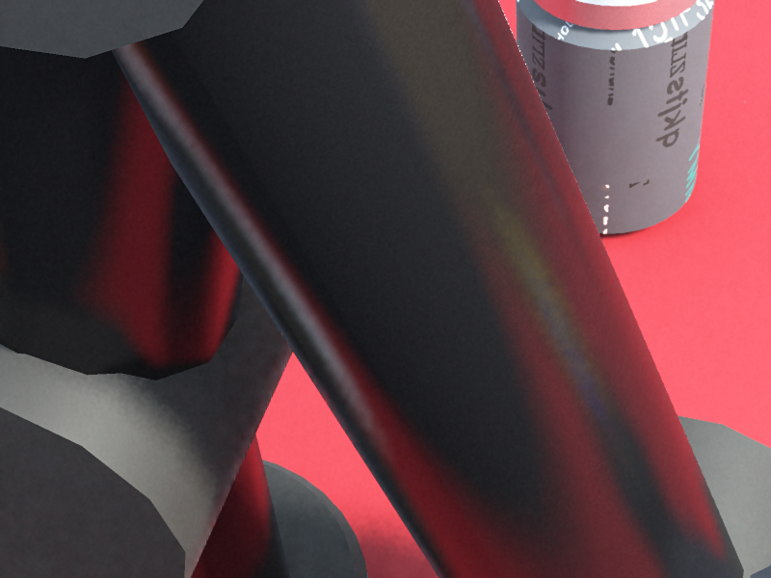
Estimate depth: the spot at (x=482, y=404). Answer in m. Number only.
0.307
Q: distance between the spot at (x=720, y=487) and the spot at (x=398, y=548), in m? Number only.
0.165
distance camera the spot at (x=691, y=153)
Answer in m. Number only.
0.618
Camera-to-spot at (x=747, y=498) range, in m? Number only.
0.408
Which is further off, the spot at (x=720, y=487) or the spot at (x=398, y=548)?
spot at (x=398, y=548)
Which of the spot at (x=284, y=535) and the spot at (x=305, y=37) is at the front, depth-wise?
spot at (x=305, y=37)
